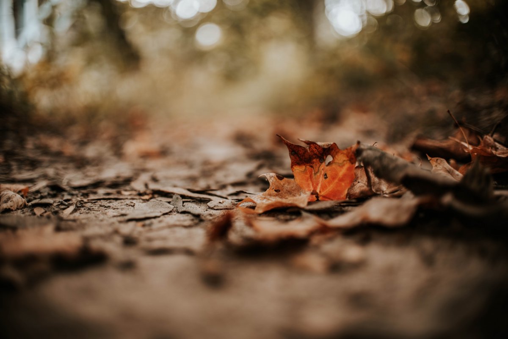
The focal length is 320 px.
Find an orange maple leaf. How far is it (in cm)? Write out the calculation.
Position in the image: (321, 170)
Endpoints: (277, 135), (350, 184)
Size in pixels = sqrt((350 - 277)^2 + (184 - 135)^2) = 88 px
Physical size: about 7.8 cm
Distance = focal length * physical size / size in pixels = 320 * 7.8 / 88 = 28.4 cm
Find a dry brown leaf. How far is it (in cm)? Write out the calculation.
Position in the image: (378, 213)
Endpoints: (323, 223), (421, 203)
Size in pixels = sqrt((421 - 323)^2 + (223 - 203)^2) = 100 px
Physical size: about 6.7 cm
Distance = focal length * physical size / size in pixels = 320 * 6.7 / 100 = 21.4 cm
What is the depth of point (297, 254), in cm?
20.0
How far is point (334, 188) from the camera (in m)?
0.286
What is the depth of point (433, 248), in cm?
19.3
